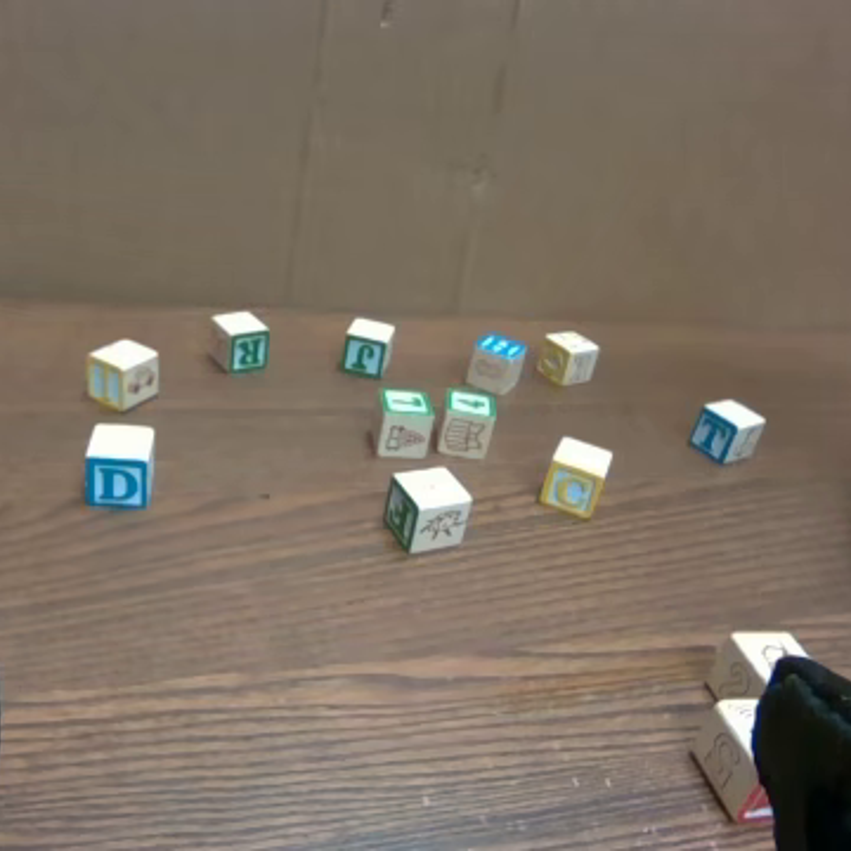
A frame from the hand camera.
[request] Compute the lateral displacement of the block at 426,518 from the center of the fingertips. Measure in cm.
[reply] 3.9cm right
[request] Is the cube at 121,365 right of the gripper or left of it?
[reply] left
[request] Ignoring left-right and up-down, how far ahead of the fingers along the gripper's pointing direction is the block at 426,518 in cm?
[reply] 24.6cm
[request] In gripper-forward terms, how far away is the cube at 121,365 from the tips in cm?
[reply] 34.6cm
